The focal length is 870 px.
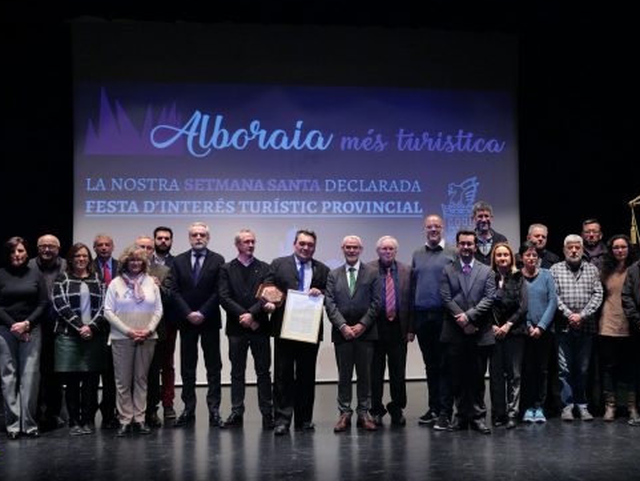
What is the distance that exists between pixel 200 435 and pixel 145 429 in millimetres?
414

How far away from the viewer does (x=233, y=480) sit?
4.78 meters

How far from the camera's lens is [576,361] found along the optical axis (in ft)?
21.0

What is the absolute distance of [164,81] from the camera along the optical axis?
8804 millimetres

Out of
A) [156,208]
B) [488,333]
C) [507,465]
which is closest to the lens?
[507,465]

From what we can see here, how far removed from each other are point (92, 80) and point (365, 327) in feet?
13.9

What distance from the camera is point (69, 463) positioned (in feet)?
17.4

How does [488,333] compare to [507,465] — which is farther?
[488,333]

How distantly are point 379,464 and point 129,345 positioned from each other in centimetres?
208

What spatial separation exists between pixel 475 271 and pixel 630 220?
3.71m

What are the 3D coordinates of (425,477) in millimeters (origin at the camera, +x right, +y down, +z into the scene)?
(576, 1298, 4761)

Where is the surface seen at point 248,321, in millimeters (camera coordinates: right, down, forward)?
(-513, 581, 6277)

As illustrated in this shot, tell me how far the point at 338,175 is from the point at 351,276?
281cm

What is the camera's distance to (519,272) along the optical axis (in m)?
6.26

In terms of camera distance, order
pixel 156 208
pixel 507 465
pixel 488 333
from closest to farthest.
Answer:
pixel 507 465 < pixel 488 333 < pixel 156 208

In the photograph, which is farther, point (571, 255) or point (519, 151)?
point (519, 151)

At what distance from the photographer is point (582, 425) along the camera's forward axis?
619cm

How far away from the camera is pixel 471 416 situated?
6.11 metres

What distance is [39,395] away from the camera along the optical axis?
6.56 metres

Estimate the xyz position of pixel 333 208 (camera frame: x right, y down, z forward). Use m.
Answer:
(0.14, -0.32, 8.85)

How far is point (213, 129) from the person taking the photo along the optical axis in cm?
882

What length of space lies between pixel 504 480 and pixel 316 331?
1909 mm

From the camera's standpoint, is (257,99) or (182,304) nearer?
(182,304)
